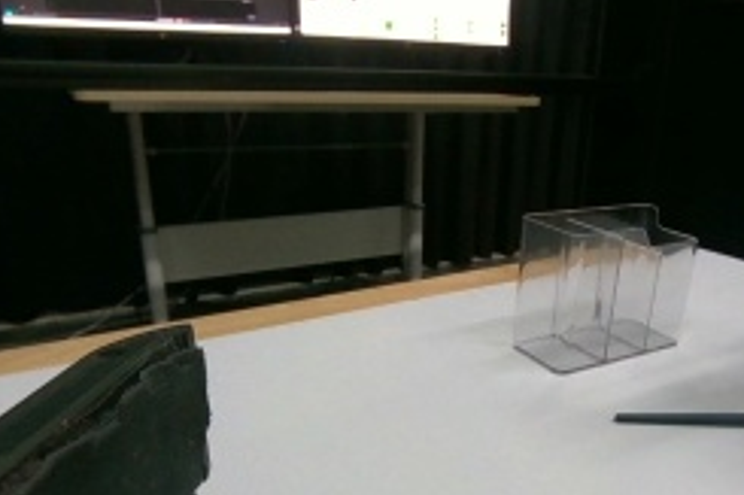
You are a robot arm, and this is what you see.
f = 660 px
If the goal is to get the organizer at column 605, row 262 nearer the photo's vertical midline, should I tap its right or left side?
right
Would the right arm have the shorter reach to the organizer at column 605, row 262, if arms stood at the photo's left and right edges?
yes
